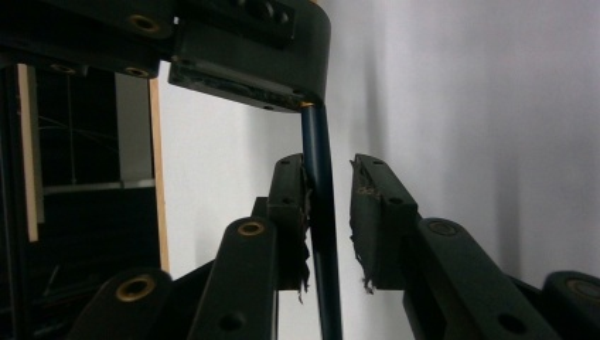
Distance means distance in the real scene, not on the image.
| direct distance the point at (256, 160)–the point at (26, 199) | 54.5in |
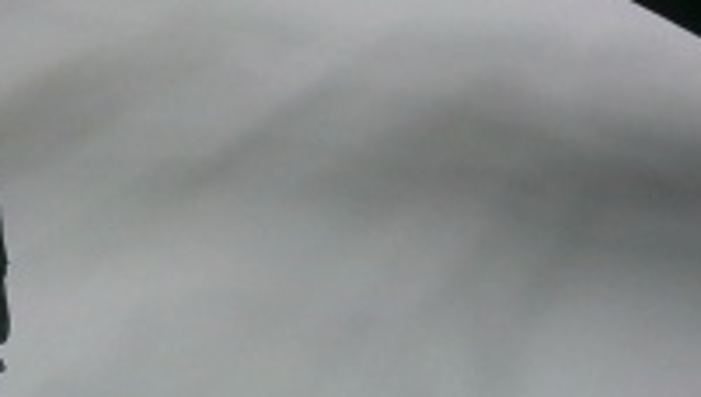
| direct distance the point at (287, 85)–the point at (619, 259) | 6.1in |
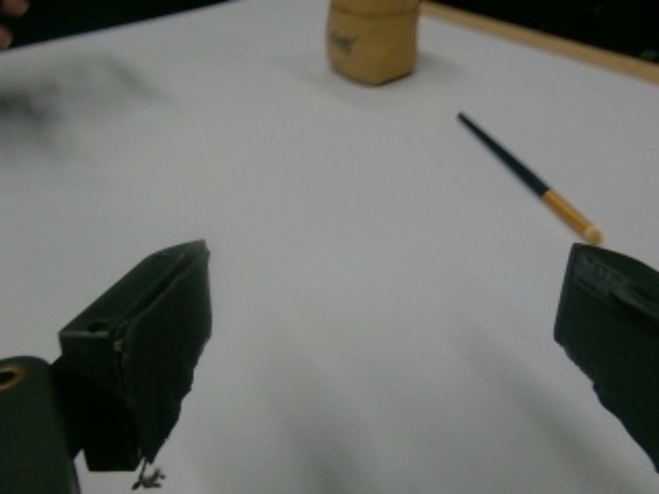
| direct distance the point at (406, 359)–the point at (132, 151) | 10.0in |
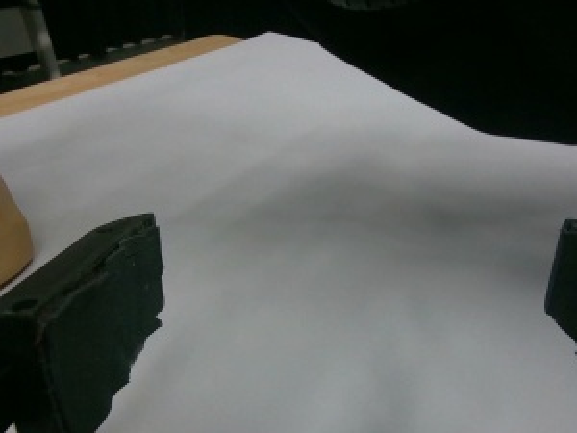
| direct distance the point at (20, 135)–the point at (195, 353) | 10.0in |
